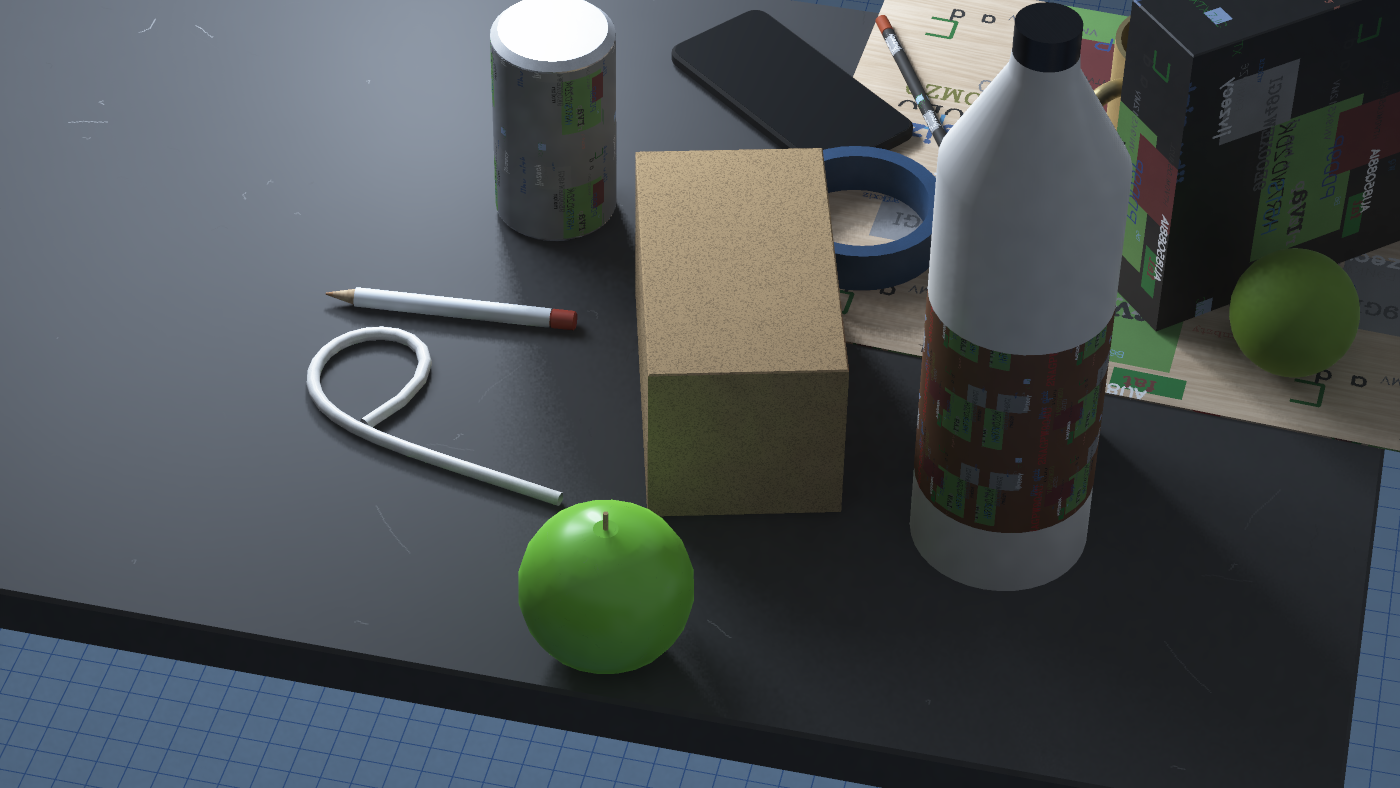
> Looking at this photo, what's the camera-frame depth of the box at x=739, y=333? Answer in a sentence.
In camera coordinates, the box at x=739, y=333 has a depth of 5.6 ft.
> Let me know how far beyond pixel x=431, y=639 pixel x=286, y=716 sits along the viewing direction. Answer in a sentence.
The difference in camera distance, pixel x=286, y=716 minus pixel x=431, y=639, is 4.0 ft.
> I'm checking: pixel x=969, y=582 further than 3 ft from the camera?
Yes
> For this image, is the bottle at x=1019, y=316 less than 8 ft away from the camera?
Yes
